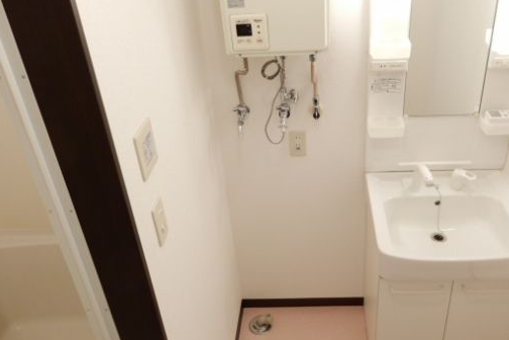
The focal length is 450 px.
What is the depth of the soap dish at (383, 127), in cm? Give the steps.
Edge pixels: (367, 128), (404, 127)
Actual size: about 15.6 cm
Apparent size = sqrt((404 - 367)^2 + (128 - 127)^2) = 37 px
Distance = focal length * actual size / apparent size = 450 * 15.6 / 37 = 189.7 cm
